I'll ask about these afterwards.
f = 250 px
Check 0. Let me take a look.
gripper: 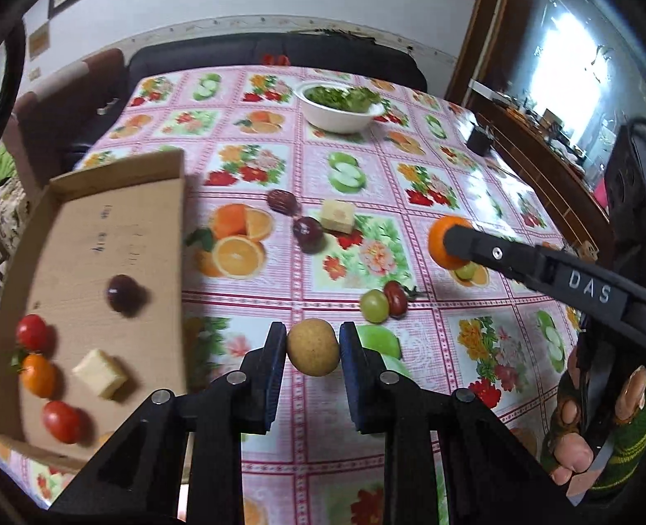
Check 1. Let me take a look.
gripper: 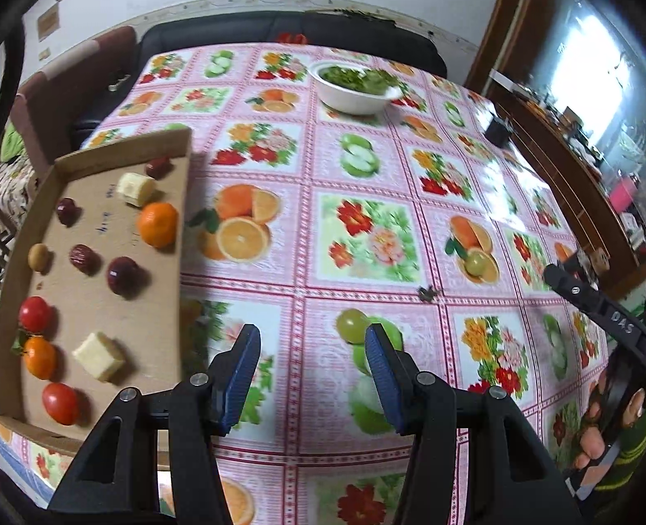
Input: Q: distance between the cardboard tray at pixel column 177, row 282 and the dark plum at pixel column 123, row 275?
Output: 5.4 cm.
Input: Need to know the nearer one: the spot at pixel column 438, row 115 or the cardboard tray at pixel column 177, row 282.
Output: The cardboard tray at pixel column 177, row 282.
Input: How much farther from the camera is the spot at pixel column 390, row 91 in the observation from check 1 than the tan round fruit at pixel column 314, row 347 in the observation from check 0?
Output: 22.1 cm.
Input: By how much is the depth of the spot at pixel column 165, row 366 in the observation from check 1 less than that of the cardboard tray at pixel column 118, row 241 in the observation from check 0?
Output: 4.8 cm.
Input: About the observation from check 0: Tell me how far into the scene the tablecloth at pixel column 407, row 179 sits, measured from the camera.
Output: 32.9 cm.
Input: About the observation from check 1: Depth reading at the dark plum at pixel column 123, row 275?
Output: 14.2 cm.
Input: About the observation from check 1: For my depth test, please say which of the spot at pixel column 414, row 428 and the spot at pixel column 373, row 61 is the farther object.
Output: The spot at pixel column 373, row 61.
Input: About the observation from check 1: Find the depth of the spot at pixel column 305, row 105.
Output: 33.9 cm.
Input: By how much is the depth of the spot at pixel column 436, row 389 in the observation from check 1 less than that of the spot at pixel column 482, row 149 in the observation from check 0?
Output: 38.7 cm.
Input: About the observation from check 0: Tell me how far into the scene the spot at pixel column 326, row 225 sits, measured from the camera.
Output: 23.3 cm.
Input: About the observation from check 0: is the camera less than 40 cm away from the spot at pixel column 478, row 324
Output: Yes.
